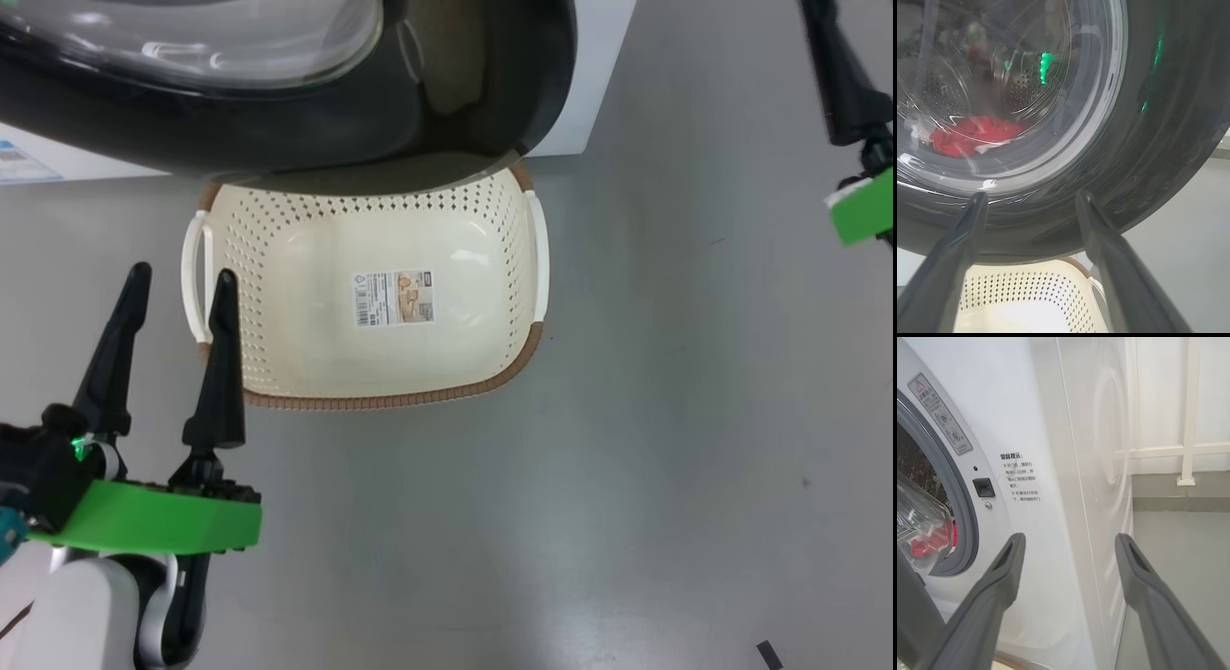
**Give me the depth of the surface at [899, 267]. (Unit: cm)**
37.7

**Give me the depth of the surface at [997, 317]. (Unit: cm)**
43.8

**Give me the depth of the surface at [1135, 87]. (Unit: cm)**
27.2

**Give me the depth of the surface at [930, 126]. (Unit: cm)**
31.7

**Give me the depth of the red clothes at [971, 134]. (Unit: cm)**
34.2

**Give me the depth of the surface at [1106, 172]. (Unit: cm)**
30.4

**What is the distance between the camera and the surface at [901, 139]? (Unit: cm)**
28.9

